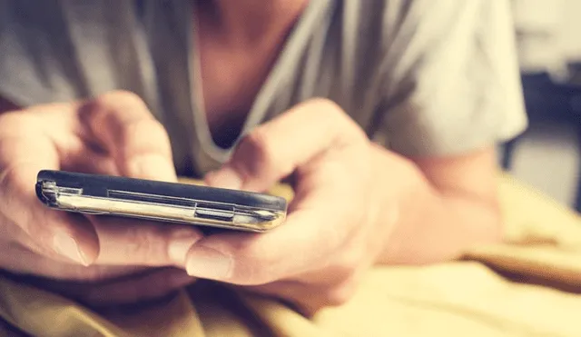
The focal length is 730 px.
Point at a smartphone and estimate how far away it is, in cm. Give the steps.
Location: (161, 201)
Endpoints: (35, 186), (284, 215)
Span in the image = √((284 − 35)² + (215 − 186)²) = 251 px
True span ≈ 11.8 cm
Depth = focal length × true span / span in the image = 730 × 11.8 / 251 = 34.3 cm
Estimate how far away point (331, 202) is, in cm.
43.7
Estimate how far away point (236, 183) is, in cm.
43.7
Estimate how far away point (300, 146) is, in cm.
45.8
